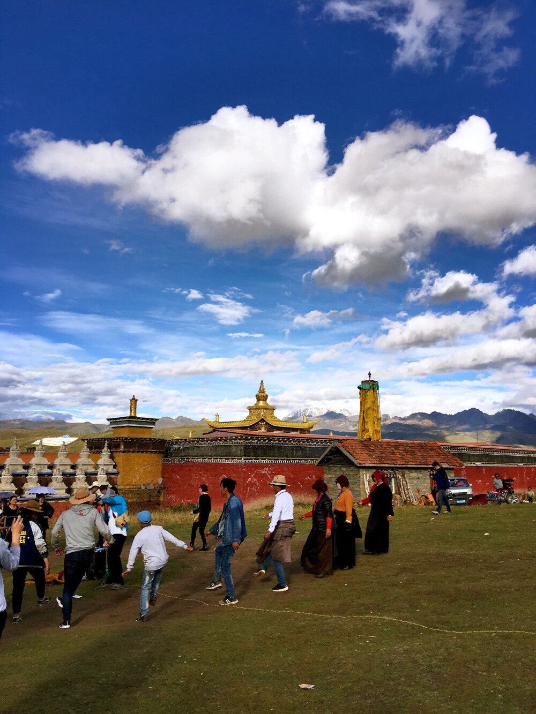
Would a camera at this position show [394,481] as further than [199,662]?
Yes

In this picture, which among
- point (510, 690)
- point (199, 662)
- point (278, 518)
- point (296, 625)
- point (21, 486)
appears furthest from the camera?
point (21, 486)

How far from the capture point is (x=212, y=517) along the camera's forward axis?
20.8 meters

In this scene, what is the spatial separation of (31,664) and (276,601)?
12.1ft

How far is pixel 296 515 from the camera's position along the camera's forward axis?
20.8 metres

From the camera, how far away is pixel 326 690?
16.6 ft

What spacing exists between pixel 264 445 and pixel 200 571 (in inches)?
504

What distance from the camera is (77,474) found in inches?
906

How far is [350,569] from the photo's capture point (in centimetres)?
1017

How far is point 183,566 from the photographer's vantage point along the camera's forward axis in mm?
11828

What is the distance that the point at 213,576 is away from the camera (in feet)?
35.8

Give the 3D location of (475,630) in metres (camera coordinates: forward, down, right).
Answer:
(6.41, 3.35, 2.54)

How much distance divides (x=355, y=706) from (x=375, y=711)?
209 mm

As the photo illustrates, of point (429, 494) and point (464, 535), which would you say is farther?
point (429, 494)

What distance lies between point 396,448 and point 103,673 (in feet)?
64.9

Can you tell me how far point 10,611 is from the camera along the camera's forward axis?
8.77 metres

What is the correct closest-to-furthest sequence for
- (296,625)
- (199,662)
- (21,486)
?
1. (199,662)
2. (296,625)
3. (21,486)

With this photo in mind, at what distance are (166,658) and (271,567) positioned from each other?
17.2 ft

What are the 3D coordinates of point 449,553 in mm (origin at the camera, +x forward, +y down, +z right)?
(10914, 4101, 3804)

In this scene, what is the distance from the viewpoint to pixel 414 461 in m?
23.1

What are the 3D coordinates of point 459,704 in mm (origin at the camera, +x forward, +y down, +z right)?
(4598, 3064, 1683)

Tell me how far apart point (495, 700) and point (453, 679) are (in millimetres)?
522

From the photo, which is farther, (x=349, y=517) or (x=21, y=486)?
(x=21, y=486)
